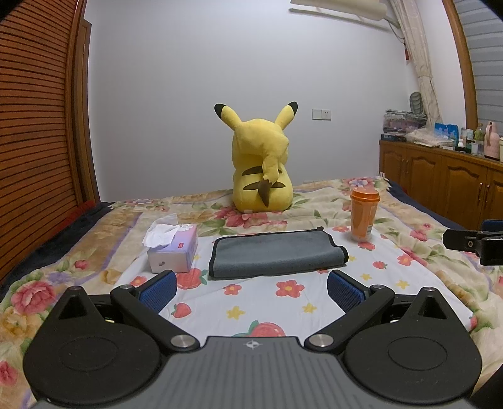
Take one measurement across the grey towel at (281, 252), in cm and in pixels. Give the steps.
Physical size: about 29.9 cm
Edges: (210, 260), (343, 246)
Apparent size = sqrt((343 - 210)^2 + (260 - 246)^2) = 134 px
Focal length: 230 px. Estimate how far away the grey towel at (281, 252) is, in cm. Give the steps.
Depth = focal length * physical size / apparent size = 230 * 29.9 / 134 = 51.3 cm
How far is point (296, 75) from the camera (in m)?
1.623
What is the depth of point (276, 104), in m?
1.703
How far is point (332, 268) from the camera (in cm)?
48.1
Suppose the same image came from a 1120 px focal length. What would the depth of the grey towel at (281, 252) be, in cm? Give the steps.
Depth = focal length * physical size / apparent size = 1120 * 29.9 / 134 = 249.9 cm
